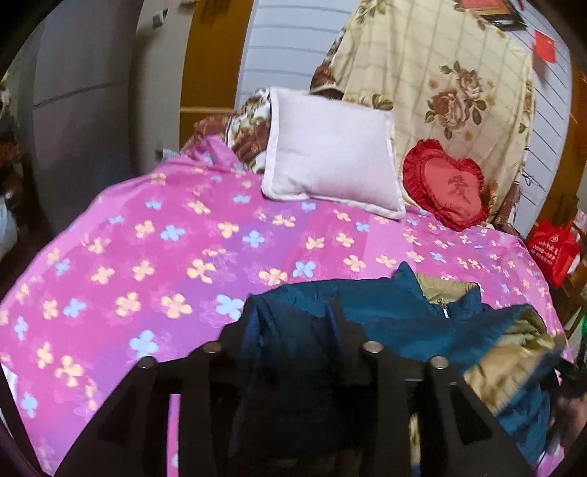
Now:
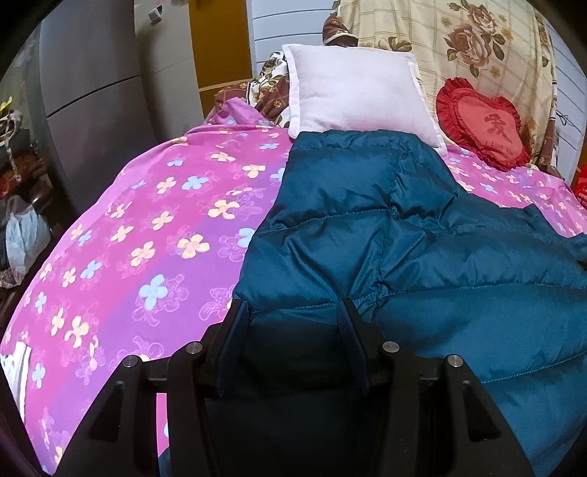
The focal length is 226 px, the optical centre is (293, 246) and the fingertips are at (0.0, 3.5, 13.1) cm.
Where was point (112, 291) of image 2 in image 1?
[101, 337]
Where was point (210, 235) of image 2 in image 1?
[191, 297]
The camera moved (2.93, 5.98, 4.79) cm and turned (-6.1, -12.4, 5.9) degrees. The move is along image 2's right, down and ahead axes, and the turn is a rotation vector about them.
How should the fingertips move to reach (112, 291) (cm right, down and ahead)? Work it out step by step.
Match in image 1: (101, 337)
Lens distortion: too large to triangulate
Estimated depth ≈ 19.2 cm
Right of the camera ≈ -20.6 cm
Down from the camera ≈ 5.2 cm
Offset = (right, down, depth) − fingertips = (-20.6, 5.2, 19.2) − (0.0, 3.5, 13.1) = (-20.6, 1.7, 6.1) cm
Would the fingertips close on that exact spot? no
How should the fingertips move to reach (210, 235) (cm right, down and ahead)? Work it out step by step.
Match in image 1: (191, 297)
Lens distortion: too large to triangulate
Estimated depth ≈ 25.0 cm
Right of the camera ≈ -9.6 cm
Down from the camera ≈ -1.3 cm
Offset = (right, down, depth) − fingertips = (-9.6, -1.3, 25.0) − (0.0, 3.5, 13.1) = (-9.6, -4.8, 11.9) cm
Would the fingertips close on that exact spot? no
